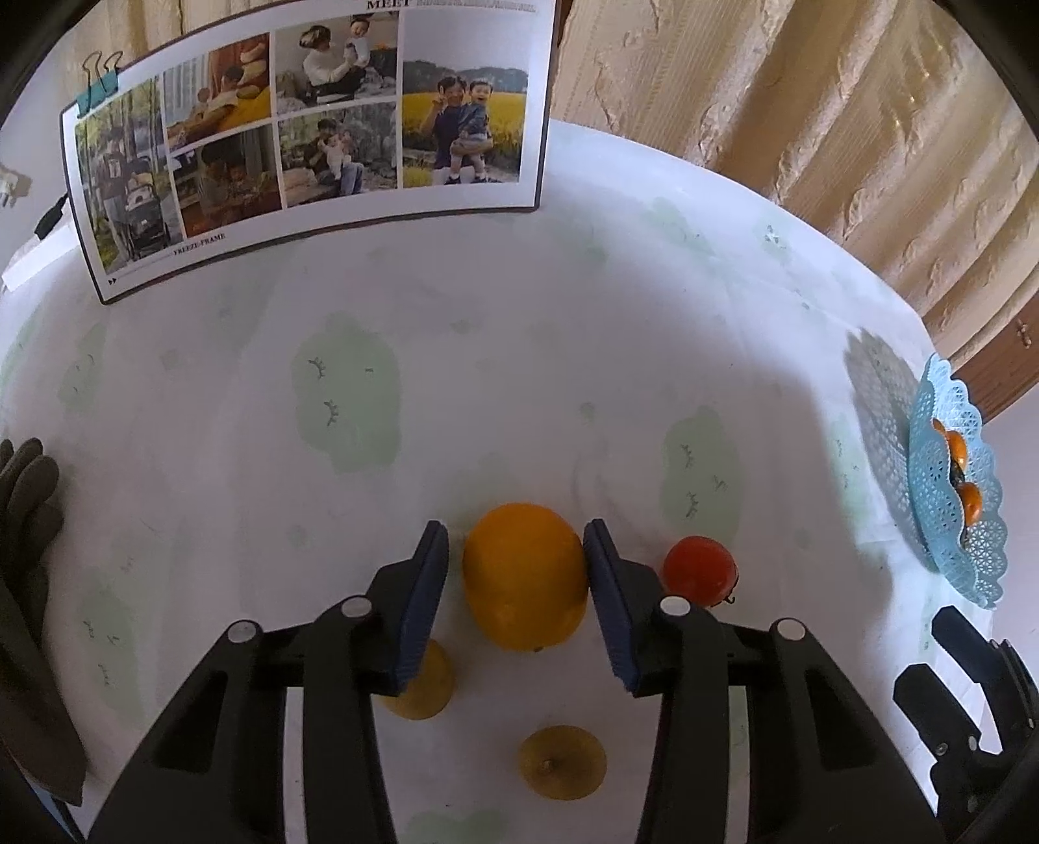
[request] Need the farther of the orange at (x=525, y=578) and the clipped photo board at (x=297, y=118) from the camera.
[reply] clipped photo board
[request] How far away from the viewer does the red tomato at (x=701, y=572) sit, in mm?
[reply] 121
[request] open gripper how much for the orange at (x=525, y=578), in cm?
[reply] 3.5
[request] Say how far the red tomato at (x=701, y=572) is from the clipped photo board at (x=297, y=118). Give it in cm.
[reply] 27.0
